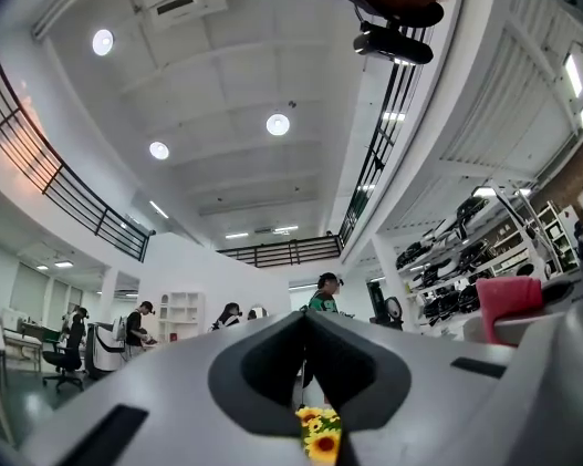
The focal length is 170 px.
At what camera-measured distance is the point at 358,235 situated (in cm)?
365.0

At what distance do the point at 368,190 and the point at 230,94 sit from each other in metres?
4.062

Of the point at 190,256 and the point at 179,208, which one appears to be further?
the point at 179,208

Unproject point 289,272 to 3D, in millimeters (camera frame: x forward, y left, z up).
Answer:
(5169, 74, -1251)

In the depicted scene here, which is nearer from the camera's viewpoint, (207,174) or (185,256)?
(185,256)

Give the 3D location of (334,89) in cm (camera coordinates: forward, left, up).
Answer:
(337.5, -104.9, 366.6)

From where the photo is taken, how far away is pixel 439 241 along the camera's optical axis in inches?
58.46

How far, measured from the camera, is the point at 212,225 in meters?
6.943

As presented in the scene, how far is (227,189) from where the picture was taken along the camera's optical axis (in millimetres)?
5779

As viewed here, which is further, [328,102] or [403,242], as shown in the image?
[328,102]

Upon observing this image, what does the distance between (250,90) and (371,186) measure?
12.170ft

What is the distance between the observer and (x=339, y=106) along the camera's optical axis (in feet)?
11.787

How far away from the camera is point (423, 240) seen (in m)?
1.813

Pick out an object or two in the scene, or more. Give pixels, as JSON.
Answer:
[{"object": "flowers", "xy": [321, 436]}]

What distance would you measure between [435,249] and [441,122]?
4.526ft

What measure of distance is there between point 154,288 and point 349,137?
6007mm

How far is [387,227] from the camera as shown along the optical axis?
3.075m

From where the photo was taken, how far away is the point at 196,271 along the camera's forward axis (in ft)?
11.543
